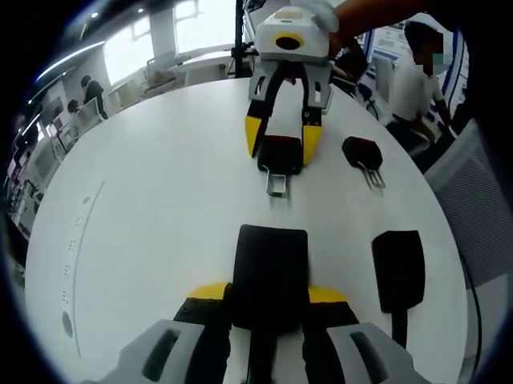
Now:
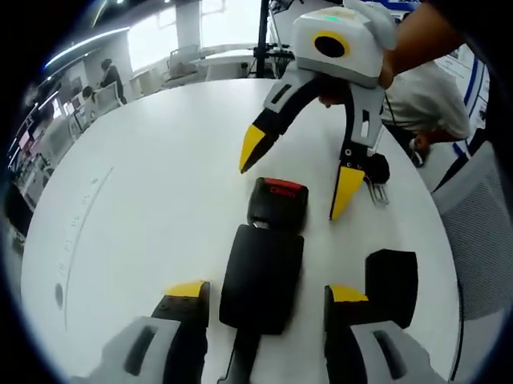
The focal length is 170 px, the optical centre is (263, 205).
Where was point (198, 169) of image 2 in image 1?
[190, 173]
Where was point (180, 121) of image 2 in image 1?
[166, 127]
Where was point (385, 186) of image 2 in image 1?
[380, 170]
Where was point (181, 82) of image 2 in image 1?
[160, 90]
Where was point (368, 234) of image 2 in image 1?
[369, 218]
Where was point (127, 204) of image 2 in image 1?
[122, 217]
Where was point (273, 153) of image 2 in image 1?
hidden
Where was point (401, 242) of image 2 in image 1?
[402, 223]
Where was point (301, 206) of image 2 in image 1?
moved
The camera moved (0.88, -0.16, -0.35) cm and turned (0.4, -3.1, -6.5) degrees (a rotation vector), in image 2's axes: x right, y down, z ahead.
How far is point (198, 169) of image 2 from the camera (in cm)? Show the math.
In image 1: (190, 173)
Lens distortion: too large to triangulate
Depth by eye: about 19.9 cm
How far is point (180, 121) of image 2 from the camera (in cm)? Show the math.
In image 1: (166, 127)
Lens distortion: too large to triangulate
Depth by eye: about 27.8 cm
